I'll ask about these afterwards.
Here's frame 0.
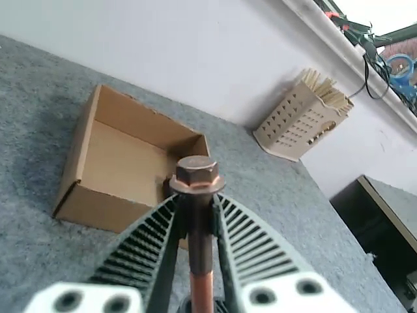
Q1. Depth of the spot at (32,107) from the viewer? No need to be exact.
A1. About 316 millimetres.

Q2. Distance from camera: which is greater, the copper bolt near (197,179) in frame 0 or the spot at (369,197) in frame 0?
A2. The spot at (369,197) in frame 0.

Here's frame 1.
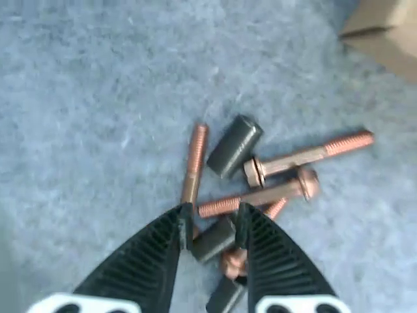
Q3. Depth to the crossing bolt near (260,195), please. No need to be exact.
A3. About 168 millimetres.

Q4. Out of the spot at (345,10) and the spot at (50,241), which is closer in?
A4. The spot at (345,10).

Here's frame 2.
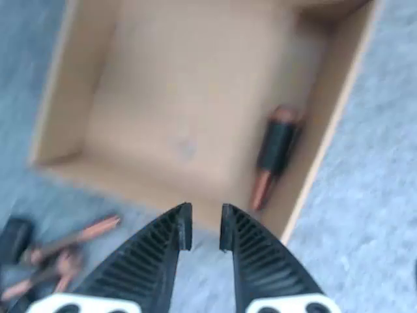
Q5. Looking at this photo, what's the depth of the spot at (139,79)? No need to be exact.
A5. About 202 millimetres.

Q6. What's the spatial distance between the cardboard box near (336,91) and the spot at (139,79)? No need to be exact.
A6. About 126 millimetres.

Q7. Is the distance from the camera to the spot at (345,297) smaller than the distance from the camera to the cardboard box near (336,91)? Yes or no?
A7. No.

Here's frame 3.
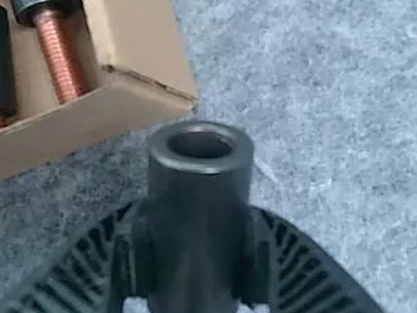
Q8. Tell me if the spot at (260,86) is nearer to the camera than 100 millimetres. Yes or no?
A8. No.

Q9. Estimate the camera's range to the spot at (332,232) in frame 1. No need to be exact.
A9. About 187 millimetres.

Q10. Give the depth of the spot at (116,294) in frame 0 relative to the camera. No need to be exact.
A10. About 73 millimetres.

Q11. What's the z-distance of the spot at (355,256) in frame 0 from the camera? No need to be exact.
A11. About 569 millimetres.

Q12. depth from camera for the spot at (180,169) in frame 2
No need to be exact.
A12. About 211 millimetres.

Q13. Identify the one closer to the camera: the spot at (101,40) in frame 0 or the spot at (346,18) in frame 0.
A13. The spot at (101,40) in frame 0.

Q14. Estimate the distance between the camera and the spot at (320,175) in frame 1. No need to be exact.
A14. About 175 millimetres.

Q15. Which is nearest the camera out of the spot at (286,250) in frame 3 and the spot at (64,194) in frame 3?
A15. The spot at (286,250) in frame 3.

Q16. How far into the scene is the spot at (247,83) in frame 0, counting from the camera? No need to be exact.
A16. About 574 millimetres.

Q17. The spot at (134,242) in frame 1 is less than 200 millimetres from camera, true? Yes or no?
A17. Yes.

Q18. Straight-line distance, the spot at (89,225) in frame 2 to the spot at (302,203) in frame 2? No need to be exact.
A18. About 154 millimetres.

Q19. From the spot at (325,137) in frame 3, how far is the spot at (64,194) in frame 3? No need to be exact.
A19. About 83 millimetres.

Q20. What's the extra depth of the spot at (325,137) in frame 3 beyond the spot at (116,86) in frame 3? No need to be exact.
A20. About 31 millimetres.

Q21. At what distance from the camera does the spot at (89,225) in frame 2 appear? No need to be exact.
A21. About 218 millimetres.

